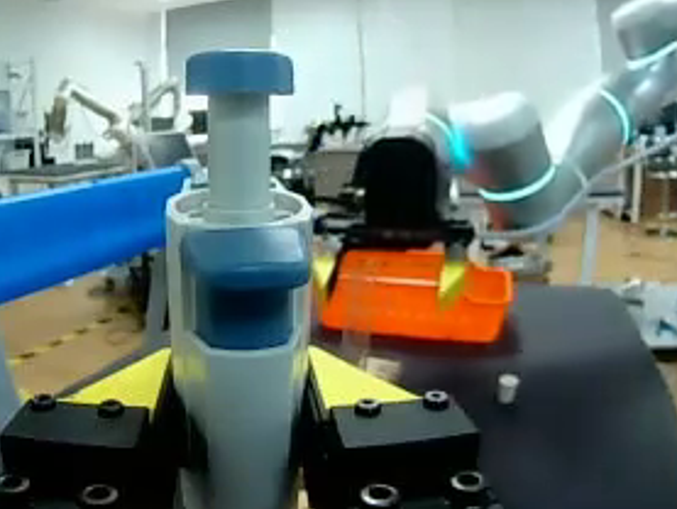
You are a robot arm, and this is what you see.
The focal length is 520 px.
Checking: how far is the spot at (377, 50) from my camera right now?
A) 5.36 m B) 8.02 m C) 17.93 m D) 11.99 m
A)
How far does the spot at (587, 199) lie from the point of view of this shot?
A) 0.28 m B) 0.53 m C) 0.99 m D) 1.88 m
D)
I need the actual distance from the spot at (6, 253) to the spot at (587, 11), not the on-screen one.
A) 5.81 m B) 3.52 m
A)
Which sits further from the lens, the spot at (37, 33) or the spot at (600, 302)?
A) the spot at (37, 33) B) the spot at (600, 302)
A)
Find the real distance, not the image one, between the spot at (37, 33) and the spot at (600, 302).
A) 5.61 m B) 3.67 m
A)
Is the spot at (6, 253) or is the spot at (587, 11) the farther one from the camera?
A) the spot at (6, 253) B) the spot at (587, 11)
B)
